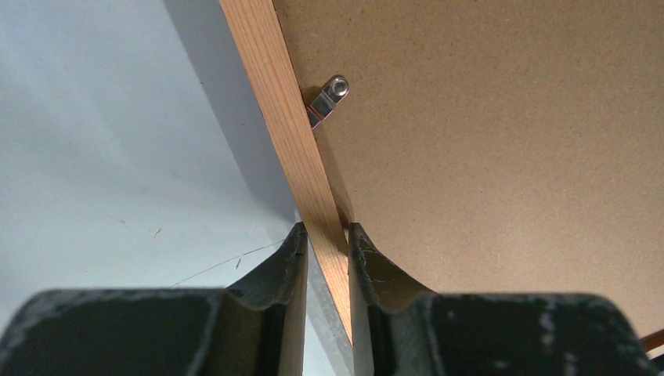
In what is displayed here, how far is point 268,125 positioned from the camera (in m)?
0.12

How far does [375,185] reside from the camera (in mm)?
147

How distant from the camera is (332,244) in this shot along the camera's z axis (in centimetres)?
14.1

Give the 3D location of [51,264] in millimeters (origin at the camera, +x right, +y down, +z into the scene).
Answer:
(-114, 30, 134)

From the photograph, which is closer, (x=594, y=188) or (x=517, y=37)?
(x=517, y=37)

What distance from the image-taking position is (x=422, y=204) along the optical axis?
0.512 feet

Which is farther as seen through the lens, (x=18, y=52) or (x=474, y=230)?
(x=474, y=230)

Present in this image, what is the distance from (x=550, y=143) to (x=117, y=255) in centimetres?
19.6

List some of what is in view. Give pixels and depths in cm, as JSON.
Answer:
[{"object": "metal clip", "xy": [328, 99], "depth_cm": 12.5}]

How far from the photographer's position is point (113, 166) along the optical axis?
123 mm

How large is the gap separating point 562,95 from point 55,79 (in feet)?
0.62

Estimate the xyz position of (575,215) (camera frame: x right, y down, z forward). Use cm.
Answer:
(12.5, 1.4, 17.4)

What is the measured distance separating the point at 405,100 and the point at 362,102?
17mm

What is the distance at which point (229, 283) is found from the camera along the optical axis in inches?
6.31

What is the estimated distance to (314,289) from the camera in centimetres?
17.1

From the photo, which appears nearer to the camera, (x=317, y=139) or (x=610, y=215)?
(x=317, y=139)

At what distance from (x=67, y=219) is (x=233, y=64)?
0.09 m

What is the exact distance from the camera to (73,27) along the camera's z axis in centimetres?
10.2
